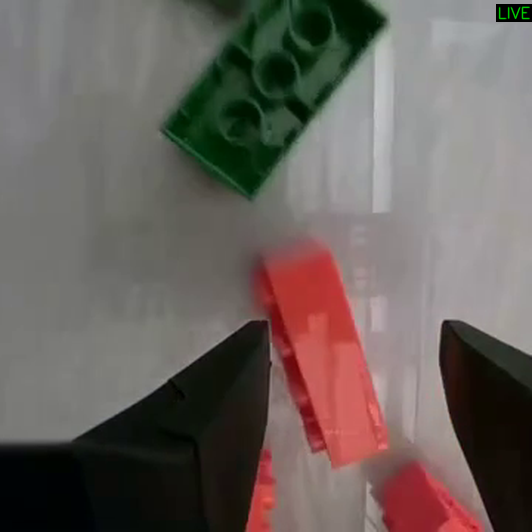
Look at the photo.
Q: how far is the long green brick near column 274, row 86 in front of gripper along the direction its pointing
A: 5.3cm
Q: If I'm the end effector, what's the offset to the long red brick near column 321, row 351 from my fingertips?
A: 0.7cm left, 1.7cm down, 2.7cm forward
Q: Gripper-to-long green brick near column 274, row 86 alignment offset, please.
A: 2.0cm left, 5.6cm up
